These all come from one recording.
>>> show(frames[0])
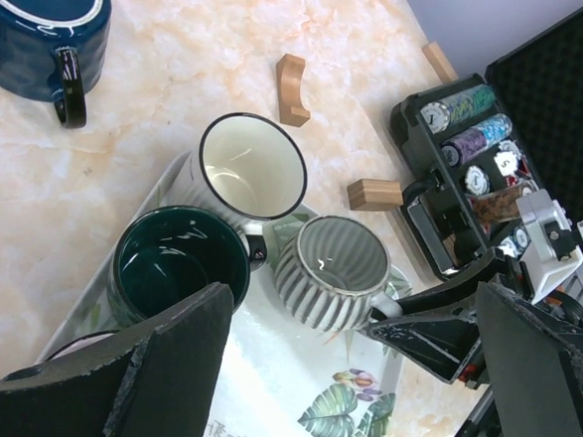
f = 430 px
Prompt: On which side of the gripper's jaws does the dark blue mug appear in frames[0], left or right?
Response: left

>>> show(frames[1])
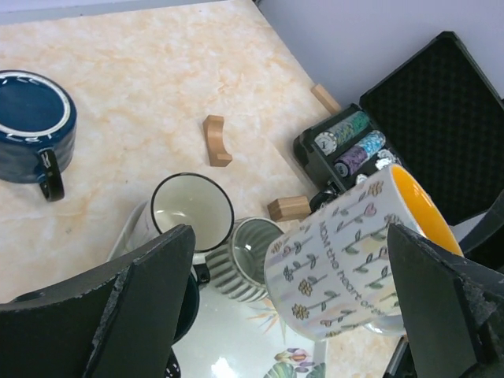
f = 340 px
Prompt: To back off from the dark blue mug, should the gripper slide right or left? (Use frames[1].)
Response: right

